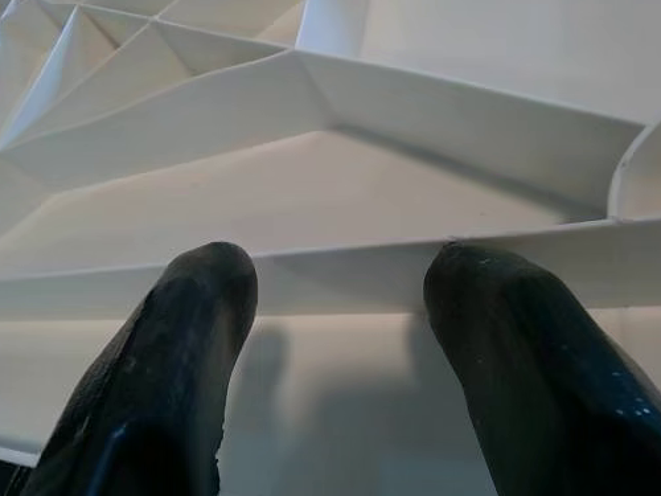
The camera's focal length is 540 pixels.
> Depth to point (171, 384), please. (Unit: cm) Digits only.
6.2
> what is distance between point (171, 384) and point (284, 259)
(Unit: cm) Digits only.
6.5
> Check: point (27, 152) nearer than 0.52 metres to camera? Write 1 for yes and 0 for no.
1
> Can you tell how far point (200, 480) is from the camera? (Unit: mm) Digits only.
67
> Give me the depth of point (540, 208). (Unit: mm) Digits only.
130
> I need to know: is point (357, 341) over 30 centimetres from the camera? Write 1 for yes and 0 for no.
0
